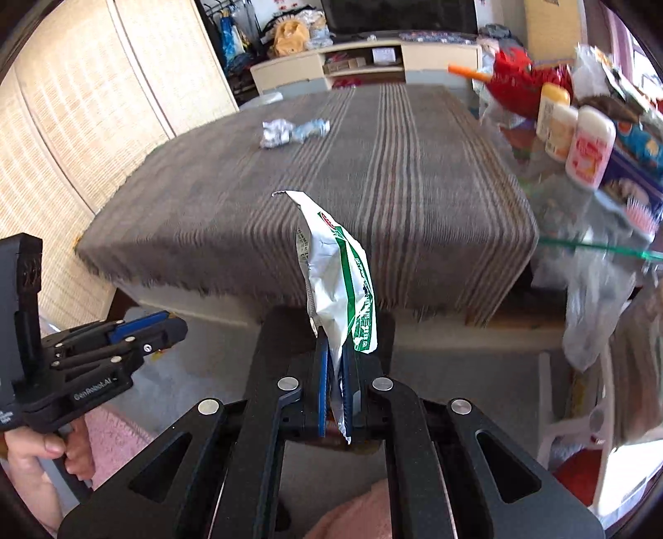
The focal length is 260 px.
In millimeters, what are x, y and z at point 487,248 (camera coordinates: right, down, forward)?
(138, -21, 194)

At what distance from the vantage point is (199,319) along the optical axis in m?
0.68

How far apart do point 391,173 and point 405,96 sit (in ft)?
1.03

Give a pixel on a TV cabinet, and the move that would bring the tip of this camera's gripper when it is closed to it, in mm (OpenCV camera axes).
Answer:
(365, 58), offset (223, -1424, 1084)

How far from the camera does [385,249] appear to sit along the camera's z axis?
0.23m

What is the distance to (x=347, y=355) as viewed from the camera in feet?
0.31

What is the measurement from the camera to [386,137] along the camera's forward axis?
0.31 meters

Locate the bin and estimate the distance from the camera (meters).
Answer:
(274, 328), 0.363 meters

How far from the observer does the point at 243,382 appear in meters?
0.55

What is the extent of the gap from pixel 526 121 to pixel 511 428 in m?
0.61

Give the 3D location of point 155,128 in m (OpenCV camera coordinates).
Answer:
(-0.734, -0.605, 0.756)

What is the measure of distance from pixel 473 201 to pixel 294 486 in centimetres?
57.0

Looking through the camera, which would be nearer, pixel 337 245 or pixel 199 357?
pixel 337 245

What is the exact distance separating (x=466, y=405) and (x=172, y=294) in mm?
806

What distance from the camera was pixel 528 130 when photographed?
12.55 inches

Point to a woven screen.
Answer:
(83, 104)

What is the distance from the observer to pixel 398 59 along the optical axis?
3.619ft

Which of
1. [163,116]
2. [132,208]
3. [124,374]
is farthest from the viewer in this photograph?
[163,116]

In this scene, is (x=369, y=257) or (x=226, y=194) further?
(x=226, y=194)

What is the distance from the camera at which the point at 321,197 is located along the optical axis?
25.6 centimetres
